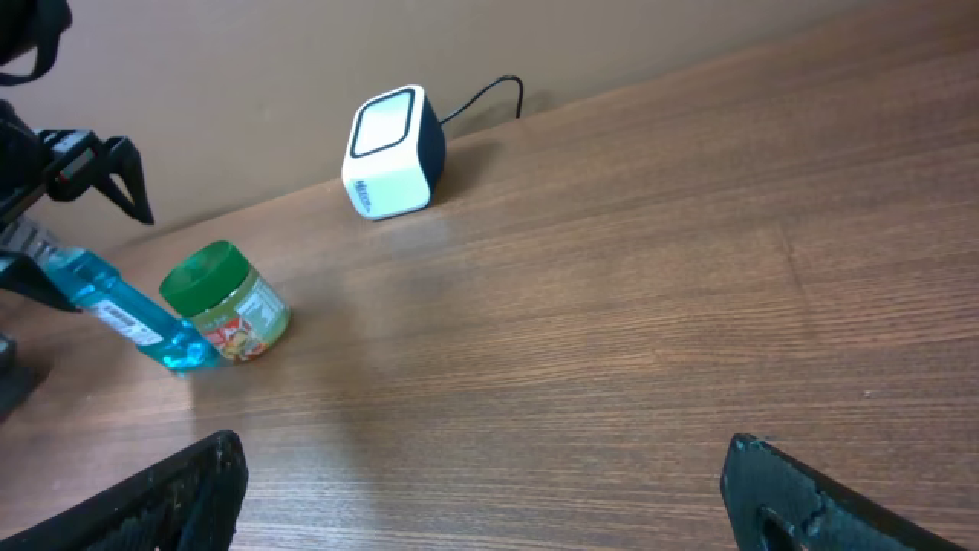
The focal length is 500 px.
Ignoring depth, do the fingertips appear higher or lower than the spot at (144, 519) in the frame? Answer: In the frame, the fingertips appear higher than the spot at (144, 519).
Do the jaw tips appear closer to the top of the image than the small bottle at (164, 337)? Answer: No.
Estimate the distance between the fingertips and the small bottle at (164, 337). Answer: Estimated at 16.7 in.
